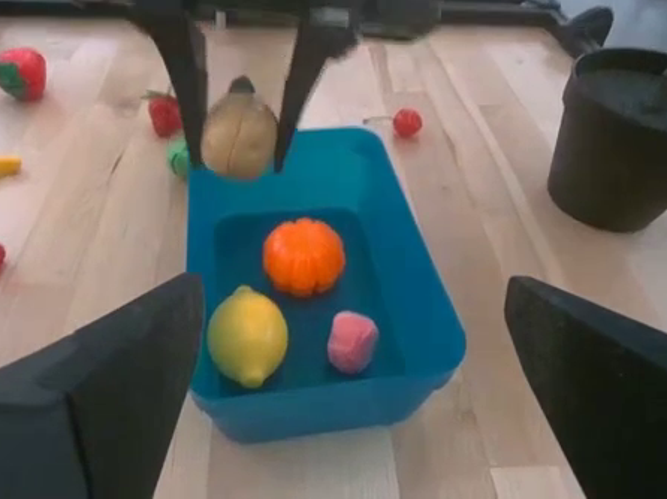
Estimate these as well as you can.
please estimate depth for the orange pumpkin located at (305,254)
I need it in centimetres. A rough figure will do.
30 cm
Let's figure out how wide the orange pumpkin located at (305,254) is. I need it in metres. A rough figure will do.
0.05 m
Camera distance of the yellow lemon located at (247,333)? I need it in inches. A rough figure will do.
10 in
